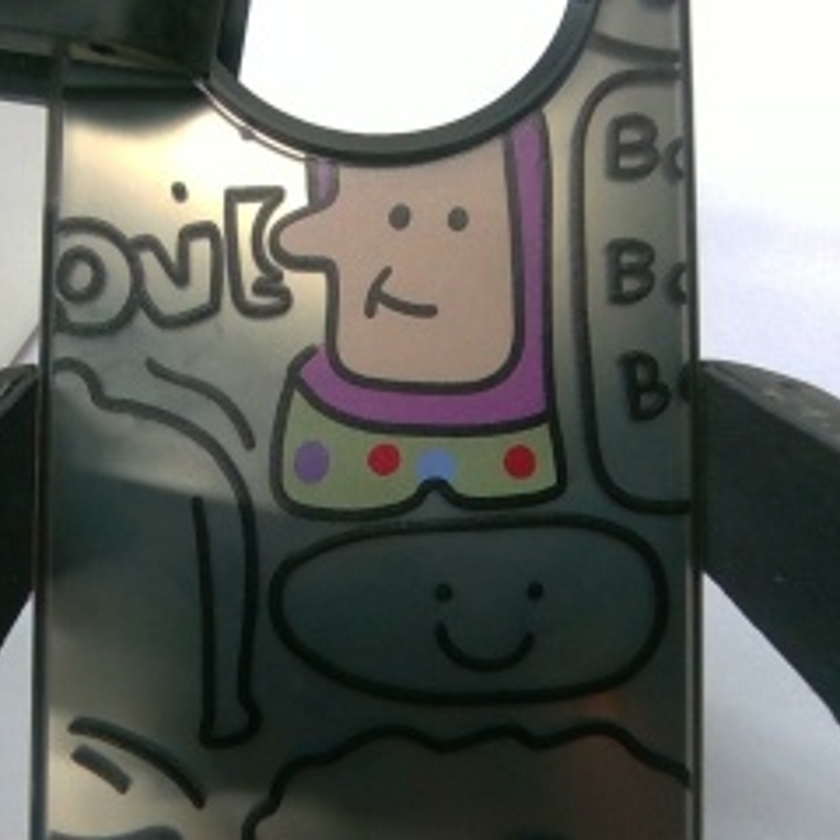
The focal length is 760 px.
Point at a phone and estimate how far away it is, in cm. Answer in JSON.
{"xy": [369, 579], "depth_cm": 8.8}
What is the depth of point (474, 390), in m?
0.10
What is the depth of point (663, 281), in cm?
9.9
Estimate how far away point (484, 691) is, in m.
0.09
